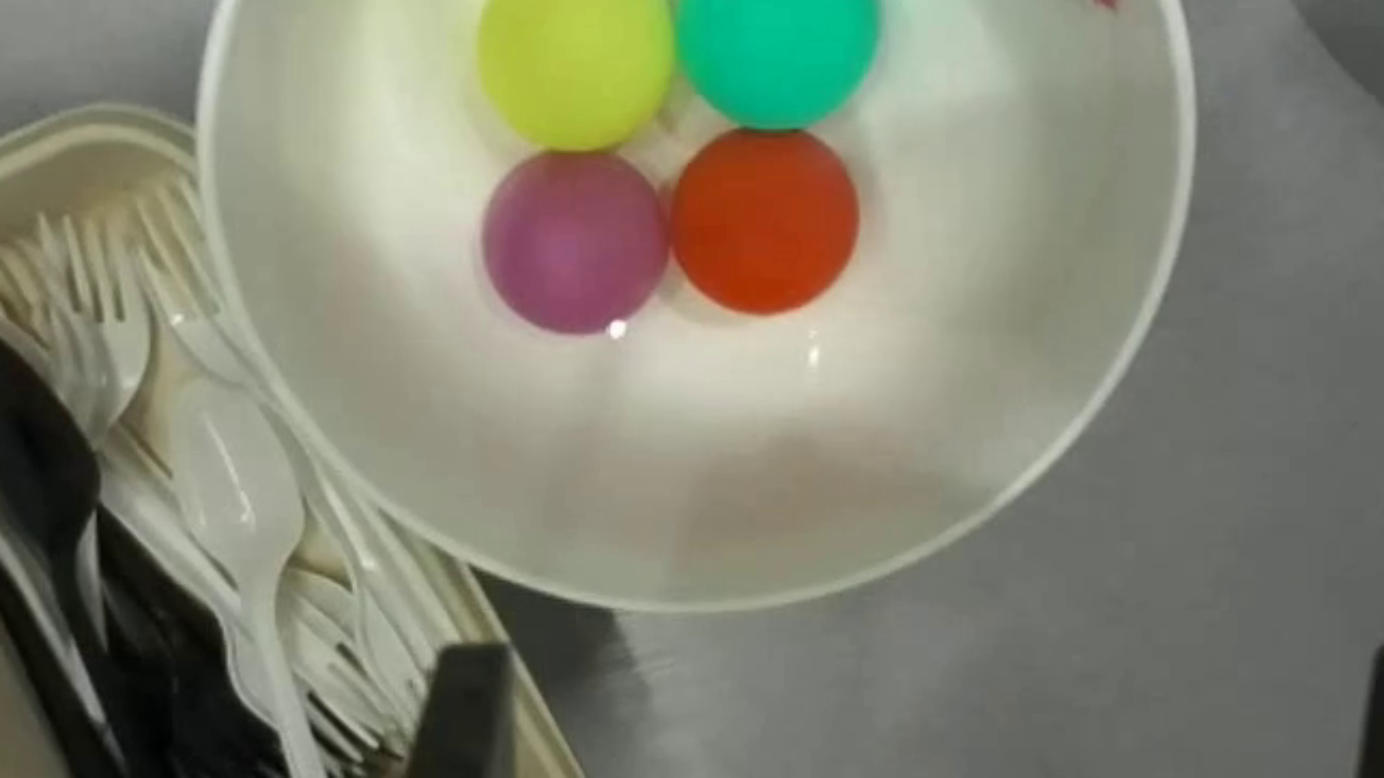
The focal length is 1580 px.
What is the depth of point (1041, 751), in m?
0.433
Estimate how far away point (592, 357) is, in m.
0.351
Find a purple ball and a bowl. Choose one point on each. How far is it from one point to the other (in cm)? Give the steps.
Purple ball: pixel (577, 218), depth ~ 32.5 cm
Bowl: pixel (699, 460), depth ~ 34.4 cm
Offset across the image ~ 5.6 cm
Depth offset = 34.4 - 32.5 = 1.9 cm
Total distance = sqrt(offset across the image**2 + depth offset**2) = sqrt(5.6**2 + 1.9**2) = 5.9 cm
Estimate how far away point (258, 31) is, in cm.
27.9
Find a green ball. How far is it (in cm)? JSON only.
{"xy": [776, 13], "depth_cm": 30.2}
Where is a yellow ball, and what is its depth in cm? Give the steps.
Position in the image: (577, 35)
Edges: (478, 49), (673, 49)
Apparent size = 673 - 478 = 195 px
Actual size ~ 3.9 cm
Depth = focal length * actual size / apparent size = 1580 * 3.9 / 195 = 31.6 cm
